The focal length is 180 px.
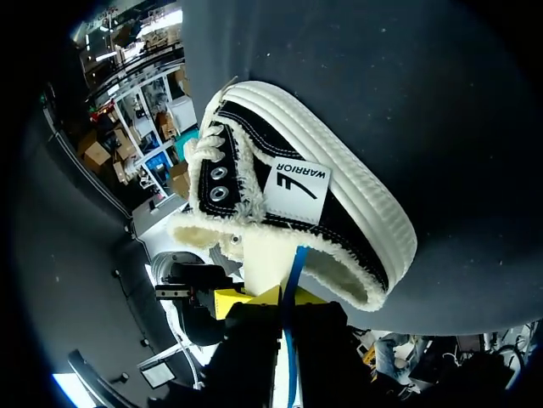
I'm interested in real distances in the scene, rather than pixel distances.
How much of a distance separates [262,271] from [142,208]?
3.592 m

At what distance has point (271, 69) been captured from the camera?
0.116 m

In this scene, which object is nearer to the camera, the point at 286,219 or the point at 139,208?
the point at 286,219

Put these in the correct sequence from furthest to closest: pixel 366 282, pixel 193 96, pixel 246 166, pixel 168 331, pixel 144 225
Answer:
pixel 144 225 → pixel 168 331 → pixel 193 96 → pixel 246 166 → pixel 366 282

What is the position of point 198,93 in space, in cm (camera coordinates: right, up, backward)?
(-19.7, 28.7, -30.9)

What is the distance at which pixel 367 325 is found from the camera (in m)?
0.225

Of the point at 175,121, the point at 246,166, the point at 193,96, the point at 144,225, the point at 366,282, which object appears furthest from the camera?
the point at 144,225

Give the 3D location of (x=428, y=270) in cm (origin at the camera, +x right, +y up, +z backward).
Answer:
(10.6, -3.9, -9.3)

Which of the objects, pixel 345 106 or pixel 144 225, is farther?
pixel 144 225

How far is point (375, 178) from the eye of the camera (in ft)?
0.322

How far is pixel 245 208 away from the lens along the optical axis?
0.091m

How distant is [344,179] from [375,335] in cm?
272.5

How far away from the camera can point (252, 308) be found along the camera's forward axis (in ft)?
0.251

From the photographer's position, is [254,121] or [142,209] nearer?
[254,121]

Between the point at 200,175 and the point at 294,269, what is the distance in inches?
3.27

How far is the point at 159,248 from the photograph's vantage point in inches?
104.60

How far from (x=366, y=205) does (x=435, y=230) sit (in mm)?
50

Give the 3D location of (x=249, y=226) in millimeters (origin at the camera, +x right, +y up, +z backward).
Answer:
(-16, -5, -85)

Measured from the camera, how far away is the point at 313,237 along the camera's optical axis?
86 mm

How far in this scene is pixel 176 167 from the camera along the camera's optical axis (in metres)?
1.710

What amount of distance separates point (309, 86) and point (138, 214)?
3618 millimetres

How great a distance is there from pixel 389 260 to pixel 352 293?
44 mm

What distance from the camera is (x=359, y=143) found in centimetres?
9.9
